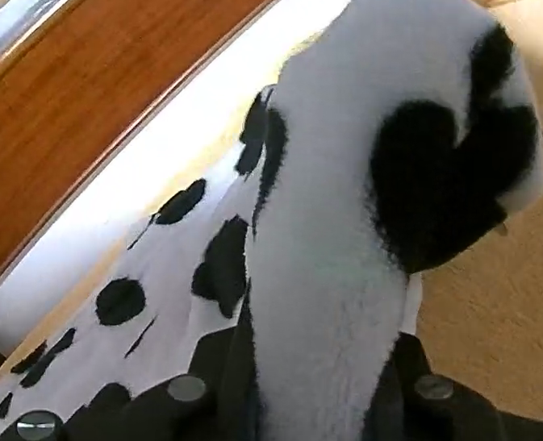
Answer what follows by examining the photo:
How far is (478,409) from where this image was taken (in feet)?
0.23

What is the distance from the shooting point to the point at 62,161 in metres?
0.31

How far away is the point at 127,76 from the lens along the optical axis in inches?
12.37

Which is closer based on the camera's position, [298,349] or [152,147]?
[298,349]

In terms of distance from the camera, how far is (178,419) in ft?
0.24

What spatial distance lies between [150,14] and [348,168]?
0.909 ft

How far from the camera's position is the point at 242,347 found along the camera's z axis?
92 millimetres

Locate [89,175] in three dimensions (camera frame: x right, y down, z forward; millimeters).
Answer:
(-127, -29, 329)

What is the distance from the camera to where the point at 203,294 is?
25.0cm

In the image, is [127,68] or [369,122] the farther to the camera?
[127,68]

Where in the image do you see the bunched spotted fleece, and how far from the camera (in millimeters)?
[357, 229], 77 millimeters

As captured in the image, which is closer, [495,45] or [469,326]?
[495,45]

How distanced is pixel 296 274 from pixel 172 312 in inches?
7.47

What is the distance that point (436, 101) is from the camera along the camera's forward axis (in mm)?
76

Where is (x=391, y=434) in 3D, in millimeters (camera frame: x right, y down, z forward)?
(19, 35, 73)

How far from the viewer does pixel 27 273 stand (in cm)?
33.0

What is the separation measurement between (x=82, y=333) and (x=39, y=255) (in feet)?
0.26

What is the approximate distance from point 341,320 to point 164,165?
11.87 inches
